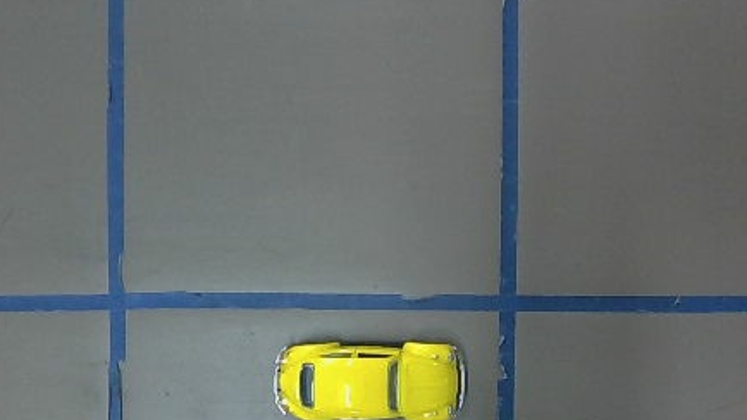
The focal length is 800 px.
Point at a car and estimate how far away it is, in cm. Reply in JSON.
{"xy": [370, 384], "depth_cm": 45.6}
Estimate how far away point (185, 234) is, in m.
0.495
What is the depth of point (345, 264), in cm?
49.2
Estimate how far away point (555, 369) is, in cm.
48.8
